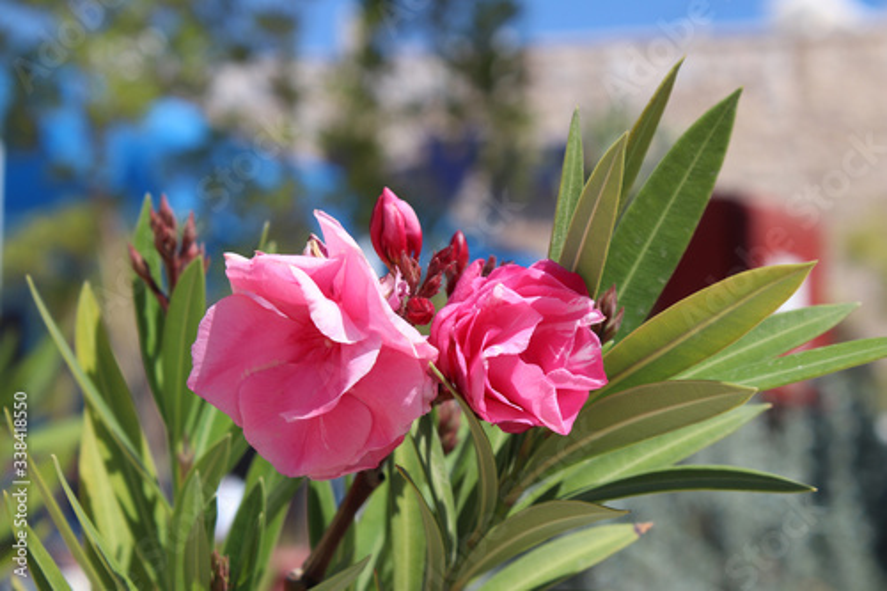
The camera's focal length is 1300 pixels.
**I'm curious how wide the pink oleander flower at 313,361 is. Reply in plain English.**
Around 5.3cm, I'd say.

**wondering how long the flower cluster is
Reply in plain English.**
Approximately 8.5cm.

**Tell me how wide the green leaf at 110,462 is. Reply in plain English.**
1.8cm wide.

**Distance from camera: which is greater, the green leaf at 110,462 or the pink oleander flower at 313,361? Reply in plain English.**
The green leaf sits farther back.

**Which lies at the greater depth: the flower cluster or the narrow lance-shaped leaf at 667,213? Reply in plain English.**
Farther: the narrow lance-shaped leaf

